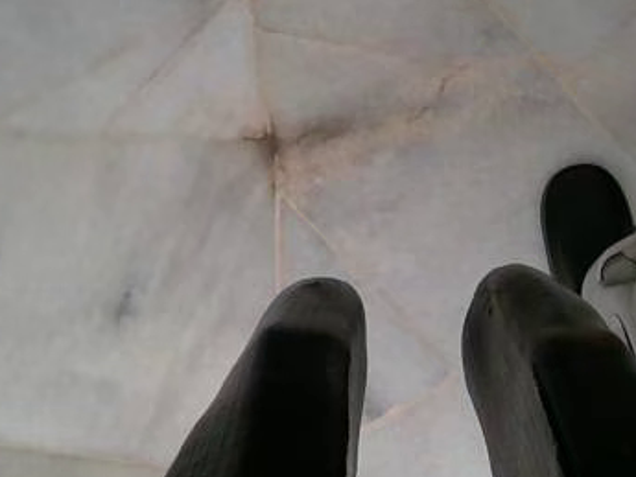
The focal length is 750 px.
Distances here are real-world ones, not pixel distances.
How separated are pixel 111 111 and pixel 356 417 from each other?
695 mm

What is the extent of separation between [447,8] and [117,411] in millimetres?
499

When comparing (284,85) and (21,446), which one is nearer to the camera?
(284,85)

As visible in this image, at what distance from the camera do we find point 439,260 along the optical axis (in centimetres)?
65.2

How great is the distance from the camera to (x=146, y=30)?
2.340 feet

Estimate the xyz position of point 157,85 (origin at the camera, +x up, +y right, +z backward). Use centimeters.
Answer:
(14.2, -14.9, -71.4)

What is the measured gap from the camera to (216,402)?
78 mm

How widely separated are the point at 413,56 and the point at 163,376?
0.387 meters

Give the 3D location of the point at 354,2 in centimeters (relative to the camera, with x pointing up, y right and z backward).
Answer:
(20.3, 3.2, -65.4)

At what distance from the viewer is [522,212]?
62.9 cm

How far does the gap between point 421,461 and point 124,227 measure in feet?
1.171

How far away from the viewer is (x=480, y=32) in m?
0.626

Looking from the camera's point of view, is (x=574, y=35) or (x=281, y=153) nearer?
(x=574, y=35)

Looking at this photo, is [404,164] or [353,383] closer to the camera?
[353,383]

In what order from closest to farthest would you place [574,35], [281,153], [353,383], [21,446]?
[353,383] < [574,35] < [281,153] < [21,446]

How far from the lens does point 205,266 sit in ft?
2.357

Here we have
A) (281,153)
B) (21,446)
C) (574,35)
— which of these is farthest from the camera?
(21,446)

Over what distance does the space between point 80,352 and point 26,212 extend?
0.494 feet

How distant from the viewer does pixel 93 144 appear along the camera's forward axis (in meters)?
0.741

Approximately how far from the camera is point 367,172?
0.663 meters

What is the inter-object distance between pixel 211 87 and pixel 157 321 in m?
0.230

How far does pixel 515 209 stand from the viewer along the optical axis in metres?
0.631

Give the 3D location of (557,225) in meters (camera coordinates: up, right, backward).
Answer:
(0.011, 0.195, -0.605)
